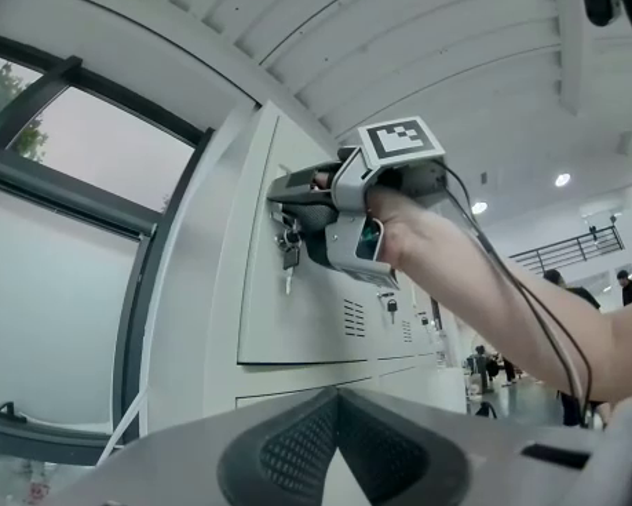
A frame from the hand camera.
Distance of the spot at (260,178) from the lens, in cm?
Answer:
28.6cm.
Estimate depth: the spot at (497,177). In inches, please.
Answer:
It's about 151.1in away.
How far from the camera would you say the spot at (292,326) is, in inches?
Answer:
The depth is 9.4in.
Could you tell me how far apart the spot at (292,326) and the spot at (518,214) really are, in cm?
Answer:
The distance is about 751.4cm.
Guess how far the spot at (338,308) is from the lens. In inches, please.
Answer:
Roughly 12.5in.
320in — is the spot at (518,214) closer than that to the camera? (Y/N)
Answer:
Y
